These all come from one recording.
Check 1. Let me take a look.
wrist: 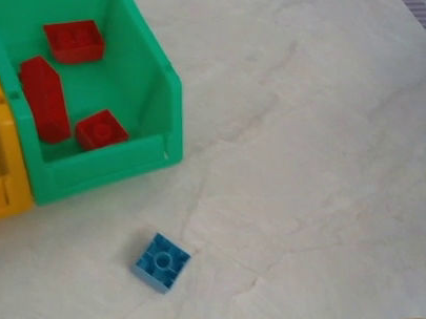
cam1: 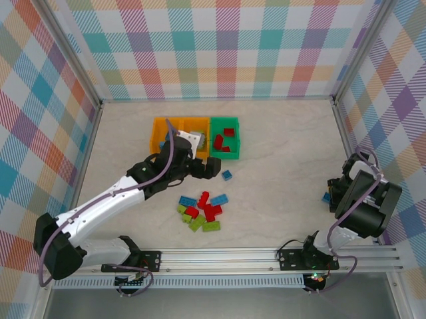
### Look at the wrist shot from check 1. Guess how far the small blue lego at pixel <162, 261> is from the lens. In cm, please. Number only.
30.6

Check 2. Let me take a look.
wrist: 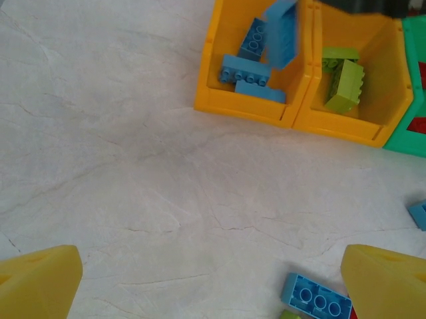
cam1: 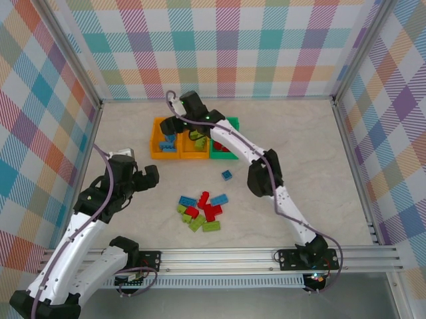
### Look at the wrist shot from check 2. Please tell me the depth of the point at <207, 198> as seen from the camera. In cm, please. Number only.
30.1

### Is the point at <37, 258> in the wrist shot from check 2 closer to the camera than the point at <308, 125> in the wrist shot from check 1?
Yep.

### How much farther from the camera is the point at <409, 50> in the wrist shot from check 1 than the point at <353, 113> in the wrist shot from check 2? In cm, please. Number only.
22.0

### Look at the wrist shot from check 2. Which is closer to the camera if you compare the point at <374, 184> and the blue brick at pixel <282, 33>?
blue brick at pixel <282, 33>

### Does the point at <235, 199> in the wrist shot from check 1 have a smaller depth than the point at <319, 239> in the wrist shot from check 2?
Nope.

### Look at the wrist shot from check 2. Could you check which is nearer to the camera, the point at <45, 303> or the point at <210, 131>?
point at <45, 303>

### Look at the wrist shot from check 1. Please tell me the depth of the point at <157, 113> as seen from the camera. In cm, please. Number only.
33.4

